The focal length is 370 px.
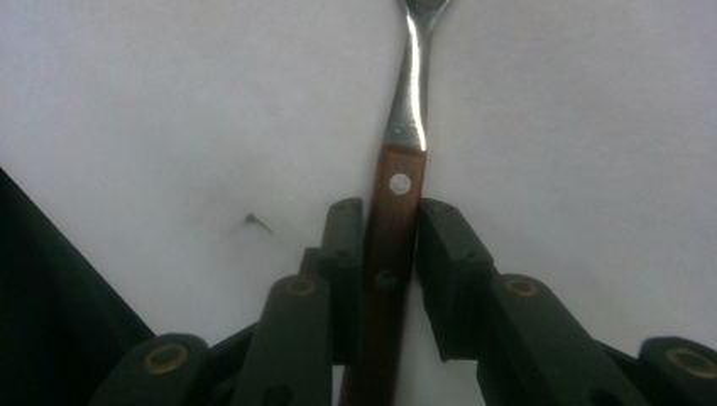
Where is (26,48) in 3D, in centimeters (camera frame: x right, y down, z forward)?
(-10.1, -4.7, 11.2)

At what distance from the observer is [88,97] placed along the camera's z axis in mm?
111

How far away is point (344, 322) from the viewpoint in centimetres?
7.0

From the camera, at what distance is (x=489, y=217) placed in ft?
0.358

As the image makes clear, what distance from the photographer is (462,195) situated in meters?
0.110

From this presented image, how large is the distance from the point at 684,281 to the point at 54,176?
0.627 ft

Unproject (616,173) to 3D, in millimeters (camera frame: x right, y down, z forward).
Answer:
(77, -9, 108)

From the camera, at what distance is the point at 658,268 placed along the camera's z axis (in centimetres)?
10.8

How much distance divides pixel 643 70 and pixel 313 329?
121 millimetres

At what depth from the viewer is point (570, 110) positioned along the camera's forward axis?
109mm

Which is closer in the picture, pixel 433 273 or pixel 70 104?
pixel 433 273

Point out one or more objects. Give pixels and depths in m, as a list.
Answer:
- reddish-brown wooden handle (389, 246): 0.088 m

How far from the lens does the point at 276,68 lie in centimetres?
11.1

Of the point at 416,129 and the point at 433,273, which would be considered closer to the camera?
the point at 433,273

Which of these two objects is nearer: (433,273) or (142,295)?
(433,273)

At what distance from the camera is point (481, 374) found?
71mm
